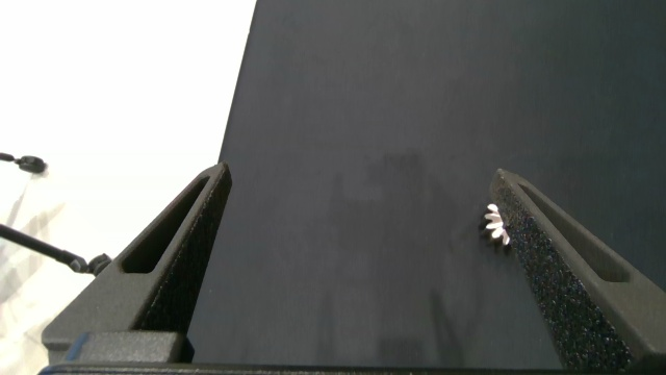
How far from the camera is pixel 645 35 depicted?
1.285ft

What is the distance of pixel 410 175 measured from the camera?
377mm

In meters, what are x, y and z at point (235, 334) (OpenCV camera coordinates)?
(-0.100, 0.152, 0.346)

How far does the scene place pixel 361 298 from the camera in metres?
0.34

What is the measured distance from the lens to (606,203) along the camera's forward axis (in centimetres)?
33.1

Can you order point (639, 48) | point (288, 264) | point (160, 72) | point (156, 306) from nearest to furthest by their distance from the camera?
point (156, 306), point (288, 264), point (639, 48), point (160, 72)

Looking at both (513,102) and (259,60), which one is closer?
(513,102)

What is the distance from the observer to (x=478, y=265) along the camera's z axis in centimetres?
33.0

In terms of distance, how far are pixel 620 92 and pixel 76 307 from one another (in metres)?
0.50

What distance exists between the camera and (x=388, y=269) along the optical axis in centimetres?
34.4

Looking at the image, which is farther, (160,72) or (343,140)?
(160,72)

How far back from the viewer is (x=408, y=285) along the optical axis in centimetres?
33.5

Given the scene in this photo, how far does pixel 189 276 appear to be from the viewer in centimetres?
8.7

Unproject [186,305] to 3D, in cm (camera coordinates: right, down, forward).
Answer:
(-3.7, 3.0, 8.4)

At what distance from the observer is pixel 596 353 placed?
0.243 ft

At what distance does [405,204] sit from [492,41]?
0.25 m

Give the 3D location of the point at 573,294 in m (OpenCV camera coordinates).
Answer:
(0.058, 0.026, 0.081)

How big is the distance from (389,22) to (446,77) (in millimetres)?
123

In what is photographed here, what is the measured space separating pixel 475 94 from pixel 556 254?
14.10 inches

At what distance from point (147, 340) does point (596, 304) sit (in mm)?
94

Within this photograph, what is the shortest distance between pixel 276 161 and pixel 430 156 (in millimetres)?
182

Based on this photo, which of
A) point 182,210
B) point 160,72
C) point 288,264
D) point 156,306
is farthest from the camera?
point 160,72
